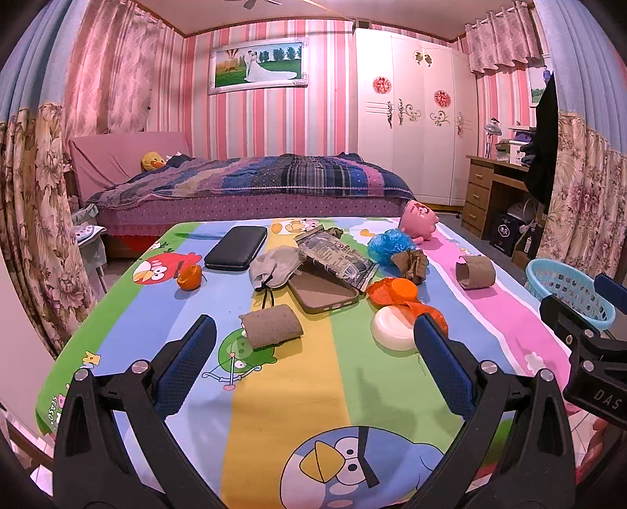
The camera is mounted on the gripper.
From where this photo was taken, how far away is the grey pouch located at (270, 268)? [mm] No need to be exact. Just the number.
329
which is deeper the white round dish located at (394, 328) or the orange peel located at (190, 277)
orange peel
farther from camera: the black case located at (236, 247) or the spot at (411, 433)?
black case located at (236, 247)
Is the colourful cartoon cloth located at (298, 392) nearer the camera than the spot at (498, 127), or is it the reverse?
colourful cartoon cloth located at (298, 392)
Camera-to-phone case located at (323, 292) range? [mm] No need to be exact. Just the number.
319
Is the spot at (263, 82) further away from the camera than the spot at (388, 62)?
yes
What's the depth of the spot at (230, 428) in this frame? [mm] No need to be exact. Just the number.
145
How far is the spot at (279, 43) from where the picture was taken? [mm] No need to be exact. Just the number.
2321
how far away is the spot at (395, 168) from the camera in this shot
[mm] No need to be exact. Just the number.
2489
